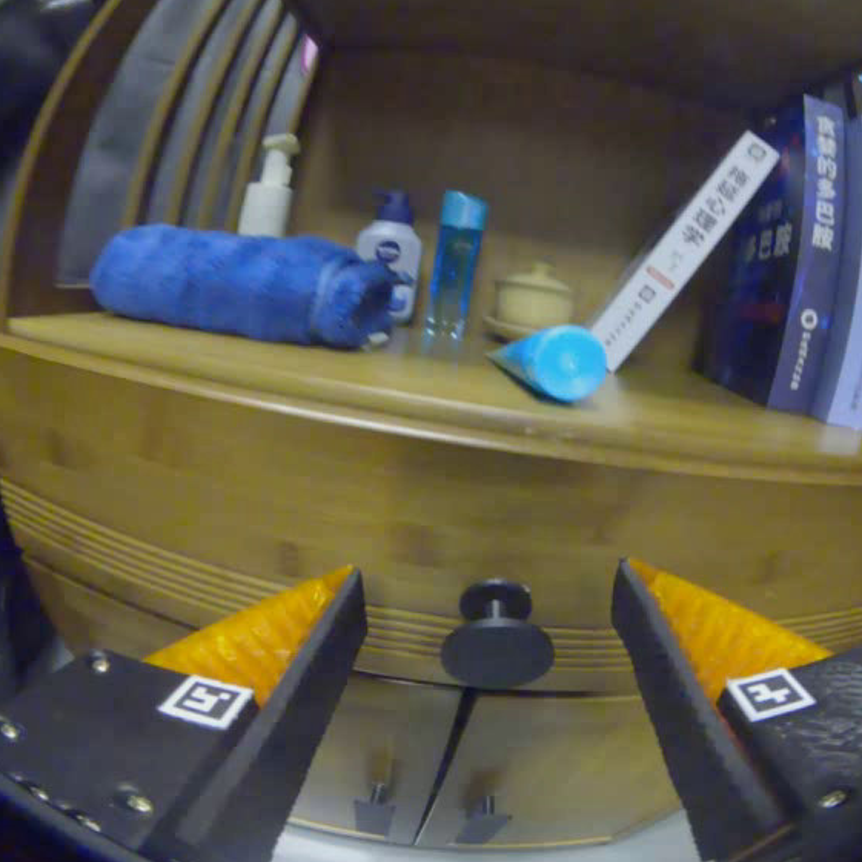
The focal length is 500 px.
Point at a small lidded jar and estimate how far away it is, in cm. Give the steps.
Pixel: (533, 295)
Opposite edges: (492, 310), (570, 288)
Apparent size = √((570 - 492)² + (310 - 288)²) = 81 px
Actual size ≈ 6.9 cm
Distance = focal length · actual size / apparent size = 500 · 6.9 / 81 = 42.6 cm
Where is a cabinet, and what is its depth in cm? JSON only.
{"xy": [114, 489], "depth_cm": 15.8}
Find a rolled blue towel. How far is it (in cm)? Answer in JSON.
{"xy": [237, 283], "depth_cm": 22.1}
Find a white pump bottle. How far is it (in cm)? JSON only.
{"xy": [268, 189], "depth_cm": 38.9}
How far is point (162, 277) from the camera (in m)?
0.214
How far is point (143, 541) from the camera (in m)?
0.162
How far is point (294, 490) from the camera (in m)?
0.161
